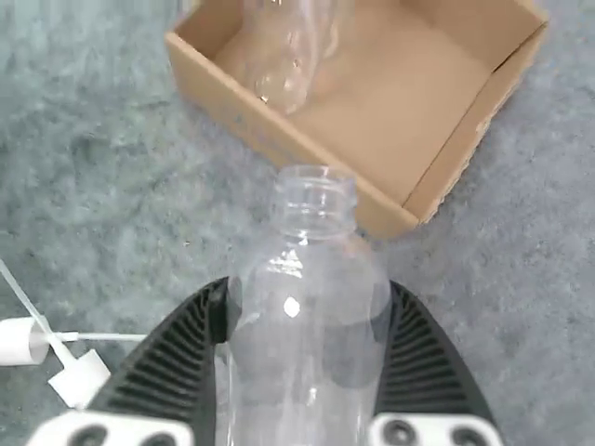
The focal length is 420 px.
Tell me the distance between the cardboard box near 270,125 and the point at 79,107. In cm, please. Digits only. 11.9
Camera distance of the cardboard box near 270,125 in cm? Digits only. 20.8
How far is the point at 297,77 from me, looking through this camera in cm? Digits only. 27.5
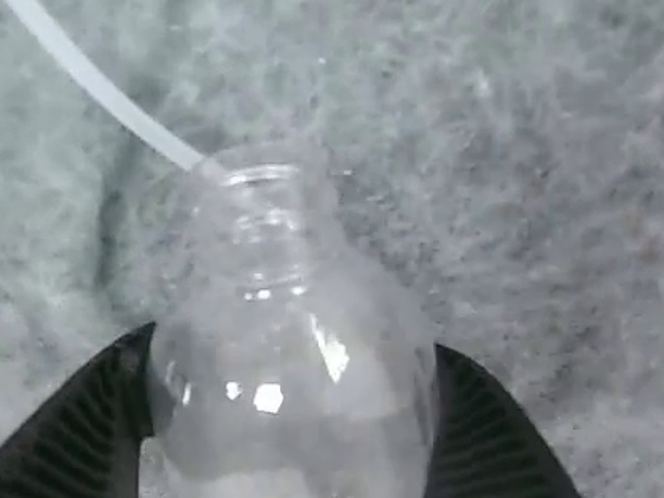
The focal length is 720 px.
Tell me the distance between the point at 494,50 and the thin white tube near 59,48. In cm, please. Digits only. 6.4
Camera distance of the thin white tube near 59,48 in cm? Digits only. 9.8
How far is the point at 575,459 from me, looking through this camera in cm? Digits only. 15.0
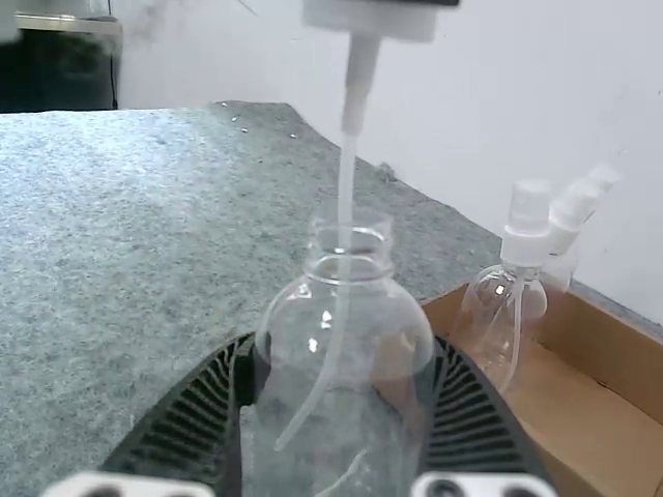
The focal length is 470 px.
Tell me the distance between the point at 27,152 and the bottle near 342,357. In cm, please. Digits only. 51.2
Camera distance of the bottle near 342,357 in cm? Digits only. 11.0
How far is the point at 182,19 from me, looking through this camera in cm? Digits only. 97.8
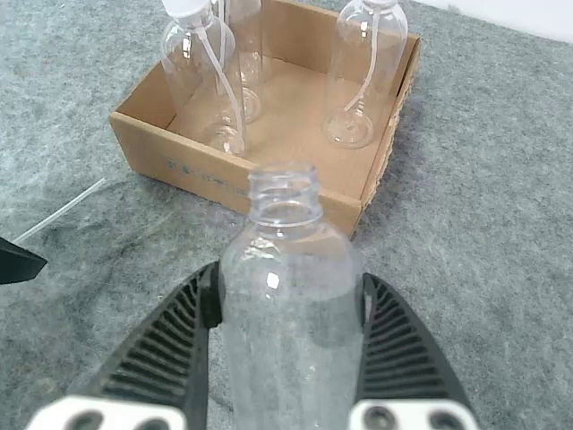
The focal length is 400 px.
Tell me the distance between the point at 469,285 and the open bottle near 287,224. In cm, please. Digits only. 16.3
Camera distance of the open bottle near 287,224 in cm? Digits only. 12.8
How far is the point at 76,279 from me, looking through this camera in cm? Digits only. 23.6
